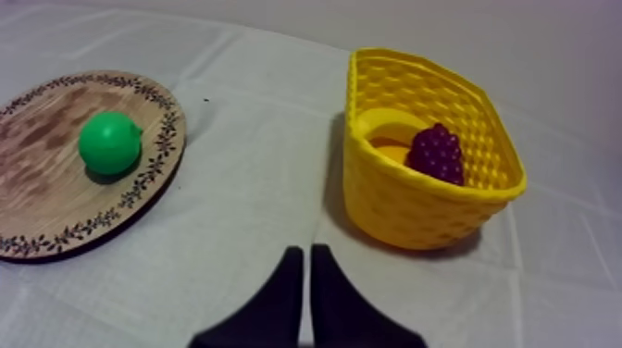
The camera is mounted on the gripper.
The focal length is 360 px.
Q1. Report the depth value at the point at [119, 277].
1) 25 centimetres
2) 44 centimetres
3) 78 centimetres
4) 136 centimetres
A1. 1) 25 centimetres

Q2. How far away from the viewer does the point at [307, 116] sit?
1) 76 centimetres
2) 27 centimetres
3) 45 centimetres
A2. 3) 45 centimetres

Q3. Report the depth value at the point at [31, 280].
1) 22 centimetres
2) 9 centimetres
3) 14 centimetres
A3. 1) 22 centimetres

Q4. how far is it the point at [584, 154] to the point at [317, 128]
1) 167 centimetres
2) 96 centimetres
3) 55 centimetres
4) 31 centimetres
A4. 3) 55 centimetres

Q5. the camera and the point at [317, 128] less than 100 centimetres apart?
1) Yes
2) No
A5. 1) Yes

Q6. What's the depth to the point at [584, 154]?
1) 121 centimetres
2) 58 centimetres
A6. 2) 58 centimetres

